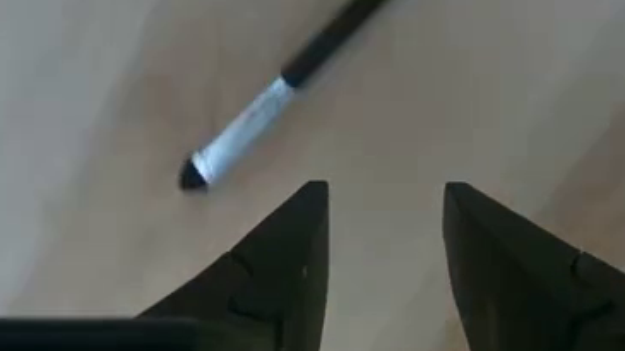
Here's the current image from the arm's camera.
Give me the side offset to the thin silver-tipped brush near <362, 12>, measured from the fingertips. Measure in metres.
=> Left 0.005 metres
How far forward must the end effector still travel before its fingertips come level with the thin silver-tipped brush near <362, 12>?
Options: 0.165 metres | 0.089 metres | 0.026 metres | 0.048 metres
=> 0.026 metres
My hand camera: how far up or down to the thin silver-tipped brush near <362, 12> from my aim?
Options: down 0.034 metres | up 0.034 metres
=> up 0.034 metres
